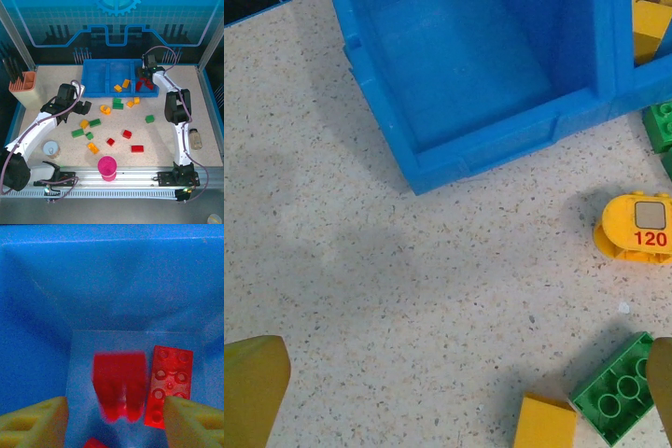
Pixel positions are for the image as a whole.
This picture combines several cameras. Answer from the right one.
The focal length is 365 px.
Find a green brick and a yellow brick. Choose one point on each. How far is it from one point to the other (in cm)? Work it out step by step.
Green brick: at (614, 387), depth ≈ 22.1 cm
Yellow brick: at (544, 425), depth ≈ 20.9 cm
Offset in the image plane ≈ 4.8 cm
Depth offset = 22.1 - 20.9 = 1.2 cm
Total distance = √(offset in the image plane² + depth offset²) = √(4.8² + 1.2²) = 4.9 cm
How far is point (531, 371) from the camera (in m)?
0.246
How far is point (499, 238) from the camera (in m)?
0.279
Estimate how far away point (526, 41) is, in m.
0.328
